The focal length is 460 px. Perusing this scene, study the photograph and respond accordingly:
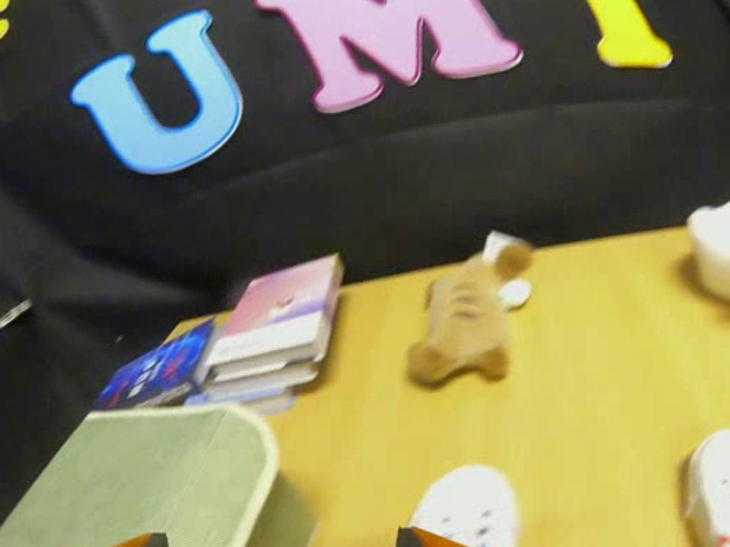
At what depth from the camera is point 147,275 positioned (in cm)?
98.2

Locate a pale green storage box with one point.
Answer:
(162,505)

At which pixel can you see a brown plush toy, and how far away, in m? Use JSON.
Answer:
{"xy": [462, 324], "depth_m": 0.521}

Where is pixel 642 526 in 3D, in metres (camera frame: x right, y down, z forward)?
(0.233, 0.205, 0.258)

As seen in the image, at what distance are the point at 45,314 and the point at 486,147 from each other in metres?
1.107

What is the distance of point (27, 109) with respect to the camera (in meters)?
0.757

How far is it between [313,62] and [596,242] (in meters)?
0.583

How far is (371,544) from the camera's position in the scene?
332 mm

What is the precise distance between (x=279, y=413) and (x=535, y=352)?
13.29 inches

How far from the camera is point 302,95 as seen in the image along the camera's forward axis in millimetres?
732

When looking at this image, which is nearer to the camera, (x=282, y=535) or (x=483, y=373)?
(x=282, y=535)

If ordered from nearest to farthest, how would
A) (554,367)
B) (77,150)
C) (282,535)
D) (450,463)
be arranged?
1. (282,535)
2. (450,463)
3. (554,367)
4. (77,150)

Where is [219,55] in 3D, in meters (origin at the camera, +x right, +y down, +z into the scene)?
(-0.227, -0.455, 0.697)

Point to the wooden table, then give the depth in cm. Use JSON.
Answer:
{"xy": [609, 394], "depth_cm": 41.8}

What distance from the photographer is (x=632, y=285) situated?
22.97 inches

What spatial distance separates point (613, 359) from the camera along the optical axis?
0.464 meters

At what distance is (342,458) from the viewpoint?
0.451 metres

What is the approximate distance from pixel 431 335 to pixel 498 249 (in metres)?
0.191

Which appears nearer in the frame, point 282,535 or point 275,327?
point 282,535

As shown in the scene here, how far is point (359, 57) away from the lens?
688 mm
